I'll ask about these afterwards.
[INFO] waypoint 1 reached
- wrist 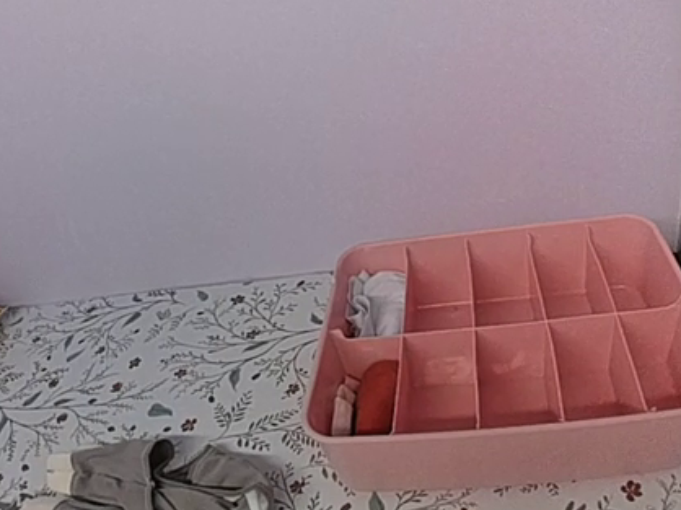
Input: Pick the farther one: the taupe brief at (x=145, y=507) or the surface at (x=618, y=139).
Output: the surface at (x=618, y=139)
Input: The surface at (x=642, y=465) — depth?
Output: approximately 34.5 cm
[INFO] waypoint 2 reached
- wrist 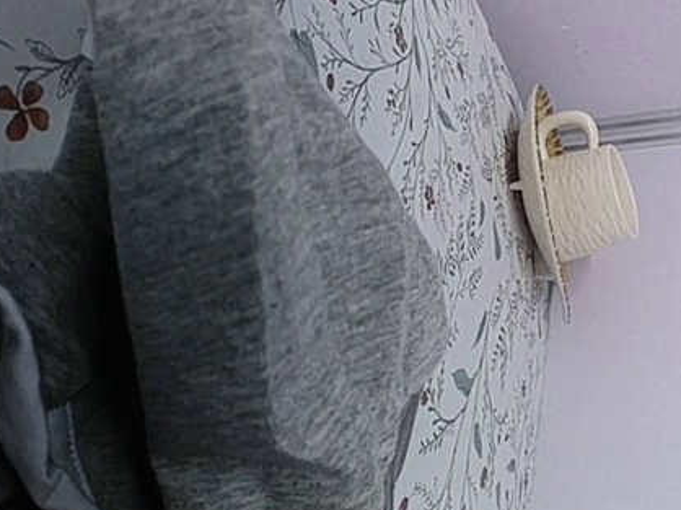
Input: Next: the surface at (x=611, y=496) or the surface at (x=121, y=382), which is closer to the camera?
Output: the surface at (x=121, y=382)
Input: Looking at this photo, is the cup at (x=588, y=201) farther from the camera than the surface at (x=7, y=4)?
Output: yes
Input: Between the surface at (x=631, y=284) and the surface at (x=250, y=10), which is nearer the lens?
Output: the surface at (x=250, y=10)
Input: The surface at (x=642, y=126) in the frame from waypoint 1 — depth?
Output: approximately 50.8 cm
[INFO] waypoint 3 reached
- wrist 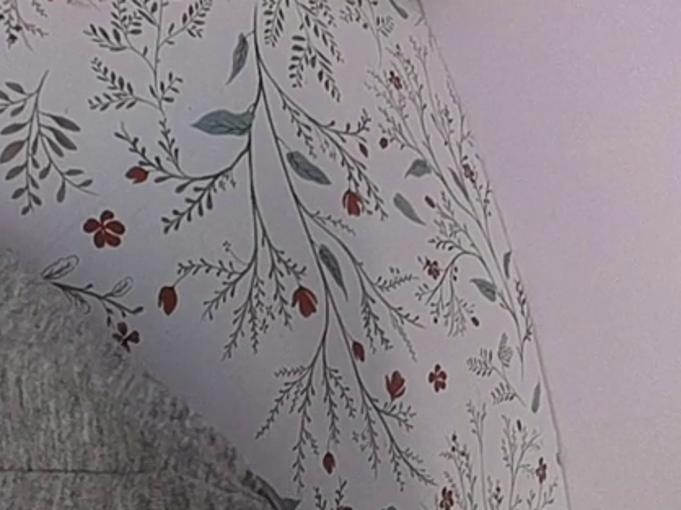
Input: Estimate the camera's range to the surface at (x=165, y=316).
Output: approximately 22.0 cm
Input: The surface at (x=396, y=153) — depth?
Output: approximately 36.6 cm
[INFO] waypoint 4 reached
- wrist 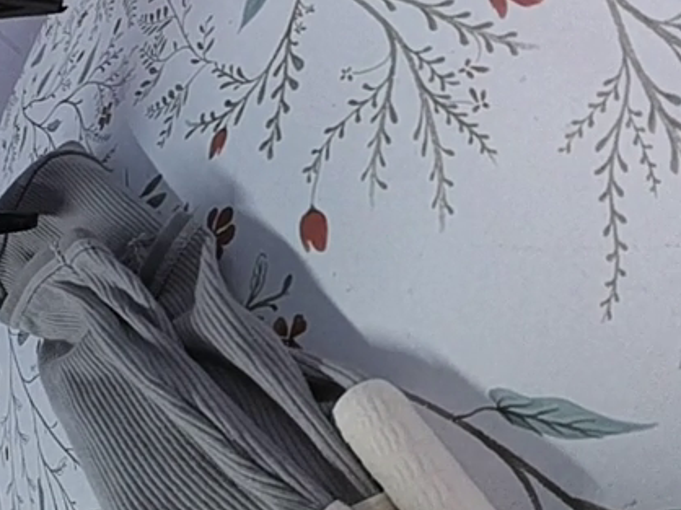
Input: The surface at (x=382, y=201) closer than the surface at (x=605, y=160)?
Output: no
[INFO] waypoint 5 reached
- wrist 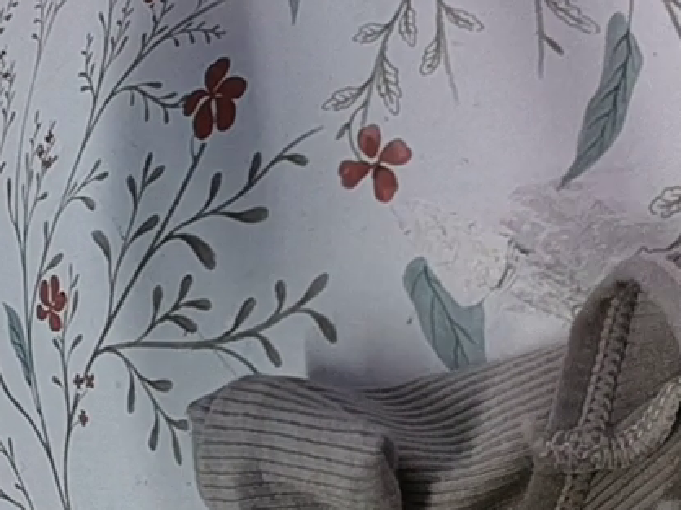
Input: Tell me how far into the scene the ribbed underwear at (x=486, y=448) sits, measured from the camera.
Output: approximately 8.6 cm
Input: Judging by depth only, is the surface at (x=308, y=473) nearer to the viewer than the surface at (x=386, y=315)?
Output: yes
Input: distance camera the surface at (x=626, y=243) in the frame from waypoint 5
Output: approximately 8.6 cm
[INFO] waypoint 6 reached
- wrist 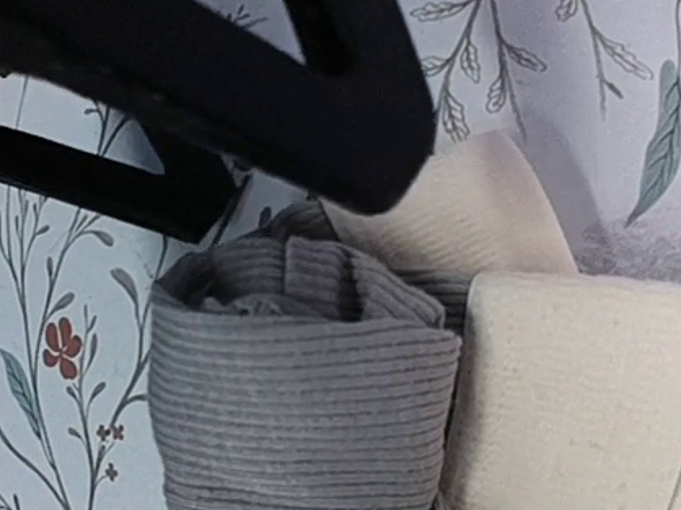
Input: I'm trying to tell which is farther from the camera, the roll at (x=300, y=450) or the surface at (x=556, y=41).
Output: the surface at (x=556, y=41)
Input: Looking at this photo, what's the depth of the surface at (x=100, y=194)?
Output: approximately 10.2 cm
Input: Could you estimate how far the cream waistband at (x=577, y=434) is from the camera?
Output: approximately 6.6 cm
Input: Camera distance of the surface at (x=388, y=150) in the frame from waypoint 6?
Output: approximately 6.2 cm
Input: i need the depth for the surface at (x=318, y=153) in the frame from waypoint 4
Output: approximately 13.8 cm
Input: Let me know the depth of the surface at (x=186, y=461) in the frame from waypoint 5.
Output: approximately 11.9 cm
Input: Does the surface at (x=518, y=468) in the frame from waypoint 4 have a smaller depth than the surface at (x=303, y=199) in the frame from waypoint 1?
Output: yes
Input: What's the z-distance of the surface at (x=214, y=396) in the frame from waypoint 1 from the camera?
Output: approximately 53.0 cm
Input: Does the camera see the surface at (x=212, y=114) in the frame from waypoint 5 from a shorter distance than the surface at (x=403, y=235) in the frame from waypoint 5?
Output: no
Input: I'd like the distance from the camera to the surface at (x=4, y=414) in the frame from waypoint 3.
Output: approximately 13.1 cm
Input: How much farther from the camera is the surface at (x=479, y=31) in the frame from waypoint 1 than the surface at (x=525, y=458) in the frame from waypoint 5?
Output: 40.1 cm
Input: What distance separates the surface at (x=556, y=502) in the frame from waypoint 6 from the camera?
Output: approximately 6.5 cm
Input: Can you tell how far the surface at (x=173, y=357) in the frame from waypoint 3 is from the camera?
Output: approximately 21.7 cm
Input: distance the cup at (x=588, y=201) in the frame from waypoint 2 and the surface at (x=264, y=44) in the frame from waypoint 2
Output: approximately 45.0 cm
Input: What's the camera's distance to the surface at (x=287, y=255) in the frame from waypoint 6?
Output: approximately 7.7 cm
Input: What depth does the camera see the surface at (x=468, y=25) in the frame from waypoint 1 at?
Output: approximately 48.4 cm
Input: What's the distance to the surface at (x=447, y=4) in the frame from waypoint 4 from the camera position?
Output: approximately 12.1 cm
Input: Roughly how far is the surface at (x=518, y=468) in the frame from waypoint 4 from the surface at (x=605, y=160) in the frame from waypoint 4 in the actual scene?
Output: approximately 5.5 cm
